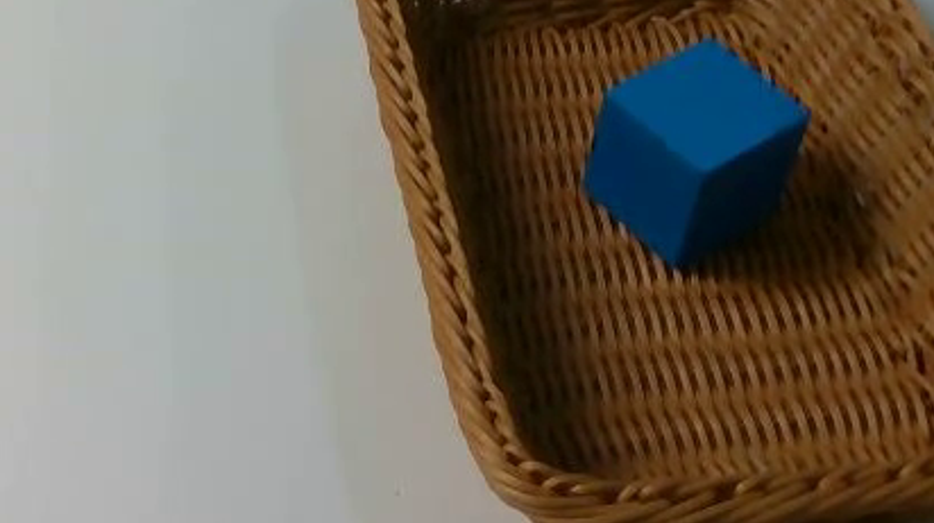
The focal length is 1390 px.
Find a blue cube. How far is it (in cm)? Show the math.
Pixel: (699, 134)
Edge pixels: (629, 230), (754, 69)
Apparent size = √((754 − 629)² + (230 − 69)²) = 204 px
Physical size ≈ 7.1 cm
Distance = focal length × physical size ÷ apparent size = 1390 × 7.1 ÷ 204 = 48.4 cm
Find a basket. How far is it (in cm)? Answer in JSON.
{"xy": [819, 381], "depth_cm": 47.2}
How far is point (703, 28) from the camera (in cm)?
59.7
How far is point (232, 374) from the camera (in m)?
0.486
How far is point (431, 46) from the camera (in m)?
0.583
